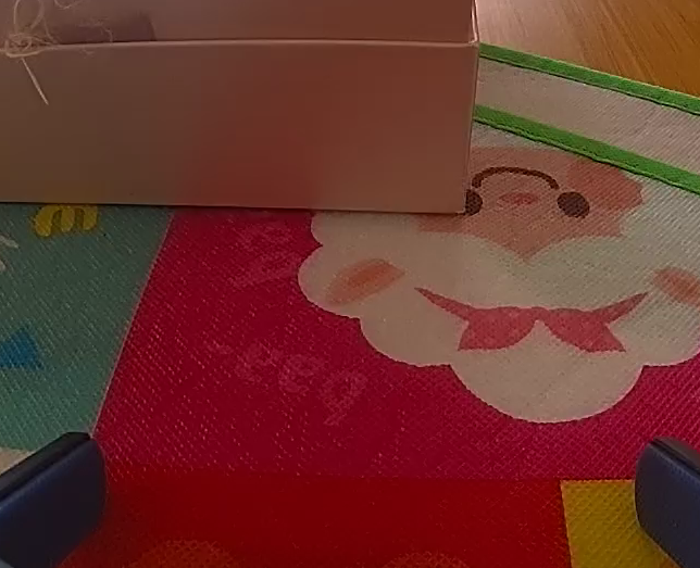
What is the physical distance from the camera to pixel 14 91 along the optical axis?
20.3 centimetres

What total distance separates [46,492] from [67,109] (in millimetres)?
128

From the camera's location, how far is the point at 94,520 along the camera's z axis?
0.452ft

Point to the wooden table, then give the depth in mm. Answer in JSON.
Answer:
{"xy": [598, 21], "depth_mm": 353}

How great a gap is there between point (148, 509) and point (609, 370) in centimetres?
10.5

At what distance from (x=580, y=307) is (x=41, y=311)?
0.135 m

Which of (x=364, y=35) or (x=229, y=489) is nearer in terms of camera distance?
(x=229, y=489)

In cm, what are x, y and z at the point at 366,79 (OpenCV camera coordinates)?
(0.4, -5.0, 19.6)

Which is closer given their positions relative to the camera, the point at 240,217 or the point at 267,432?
the point at 267,432

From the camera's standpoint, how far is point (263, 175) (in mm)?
217

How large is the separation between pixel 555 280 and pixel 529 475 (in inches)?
2.42

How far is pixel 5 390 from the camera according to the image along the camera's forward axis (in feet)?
0.576

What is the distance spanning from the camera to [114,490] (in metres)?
0.156

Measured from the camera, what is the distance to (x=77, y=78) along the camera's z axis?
0.199 meters

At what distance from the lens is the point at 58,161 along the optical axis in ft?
0.716

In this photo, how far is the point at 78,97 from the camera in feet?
0.667

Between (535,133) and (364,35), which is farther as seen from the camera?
(535,133)

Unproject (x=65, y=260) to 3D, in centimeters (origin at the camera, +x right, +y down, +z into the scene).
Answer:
(-7.7, -0.6, 21.1)
